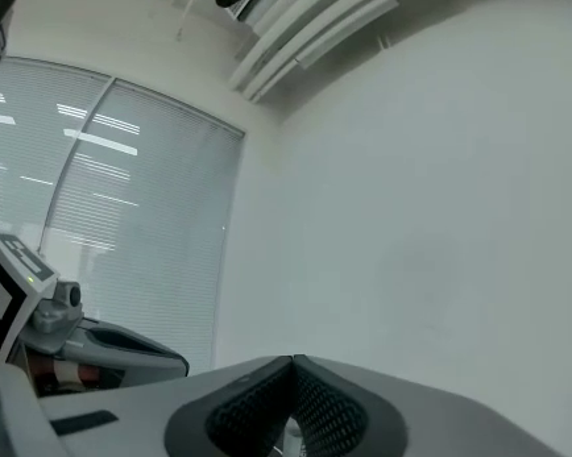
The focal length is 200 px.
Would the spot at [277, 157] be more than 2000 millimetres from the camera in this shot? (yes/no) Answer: No
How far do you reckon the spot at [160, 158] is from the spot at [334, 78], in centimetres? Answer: 137.6 centimetres
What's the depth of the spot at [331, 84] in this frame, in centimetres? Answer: 136.2 centimetres
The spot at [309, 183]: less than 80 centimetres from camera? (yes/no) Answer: No
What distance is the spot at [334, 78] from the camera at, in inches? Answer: 53.8 inches
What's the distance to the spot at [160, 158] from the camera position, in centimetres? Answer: 116.6 centimetres
